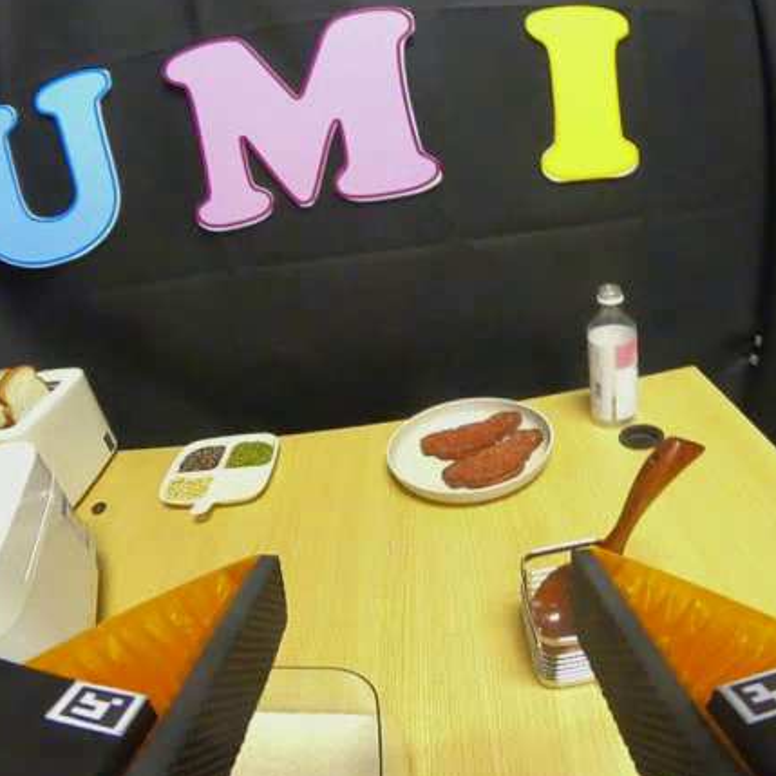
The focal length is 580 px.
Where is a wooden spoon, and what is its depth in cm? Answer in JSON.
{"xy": [677, 451], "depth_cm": 33.8}
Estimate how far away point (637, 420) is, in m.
0.678
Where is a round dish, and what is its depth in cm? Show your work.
Location: (420, 469)
Endpoints: (386, 451), (550, 451)
Size in the image = 550 − 386 = 164 px
Real size ≈ 20.0 cm
Distance from the camera = focal length × real size / size in the image = 580 × 20.0 / 164 = 70.7 cm
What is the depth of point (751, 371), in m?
0.967
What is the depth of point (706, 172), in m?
0.843
